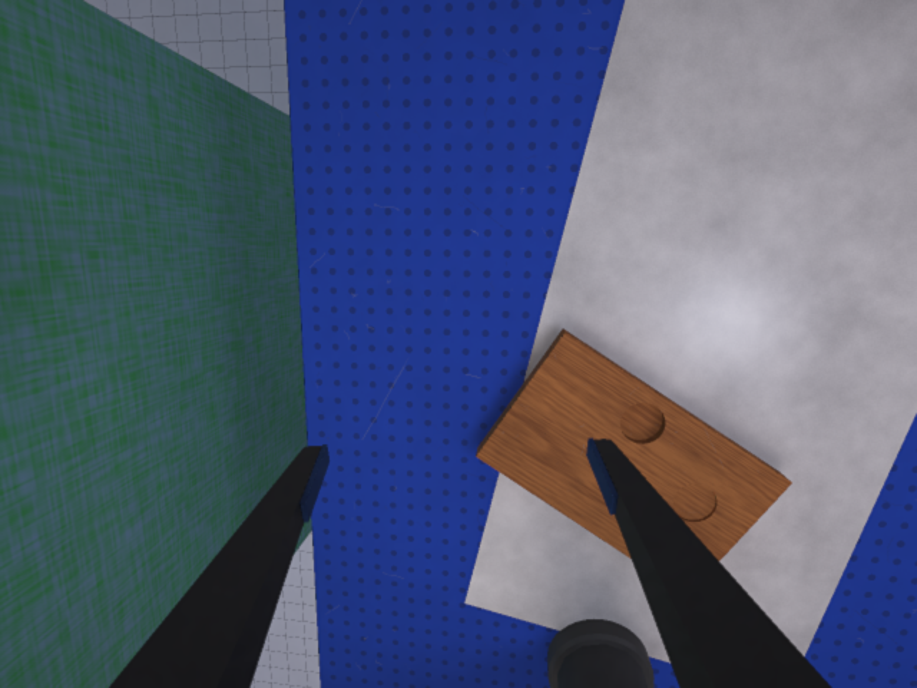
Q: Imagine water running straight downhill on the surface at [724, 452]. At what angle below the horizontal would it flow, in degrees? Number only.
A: 0
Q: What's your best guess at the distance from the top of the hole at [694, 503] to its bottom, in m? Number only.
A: 0.003
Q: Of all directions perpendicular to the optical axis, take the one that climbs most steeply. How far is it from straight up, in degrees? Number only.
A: 77
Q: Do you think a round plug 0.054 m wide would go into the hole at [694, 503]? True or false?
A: False.
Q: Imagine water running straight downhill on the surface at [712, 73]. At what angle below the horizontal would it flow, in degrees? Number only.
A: 0
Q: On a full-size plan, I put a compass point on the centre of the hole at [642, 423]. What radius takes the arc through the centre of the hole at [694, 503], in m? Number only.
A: 0.077
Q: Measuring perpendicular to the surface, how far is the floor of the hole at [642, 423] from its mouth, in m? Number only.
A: 0.008
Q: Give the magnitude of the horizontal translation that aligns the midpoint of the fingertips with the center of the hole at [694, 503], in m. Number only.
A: 0.211
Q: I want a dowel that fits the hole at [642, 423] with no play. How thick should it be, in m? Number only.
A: 0.033
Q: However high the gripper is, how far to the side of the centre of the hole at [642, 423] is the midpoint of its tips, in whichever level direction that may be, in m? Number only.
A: 0.137
